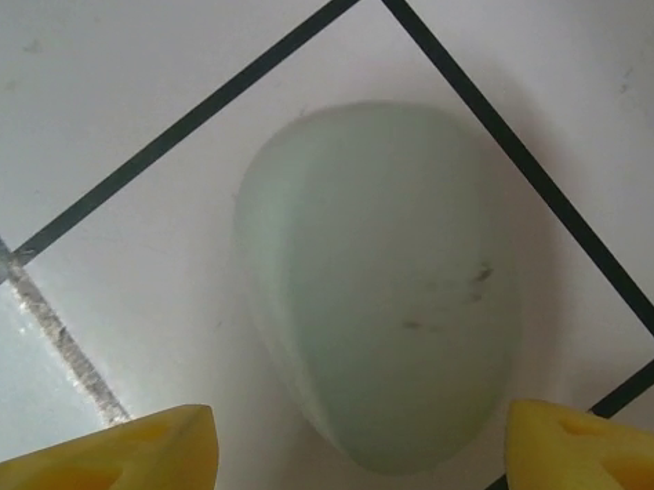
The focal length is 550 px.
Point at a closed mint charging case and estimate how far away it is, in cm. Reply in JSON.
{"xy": [384, 287], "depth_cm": 10.7}
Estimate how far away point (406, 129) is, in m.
0.113
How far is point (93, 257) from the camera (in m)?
0.116
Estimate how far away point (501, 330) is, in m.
0.109
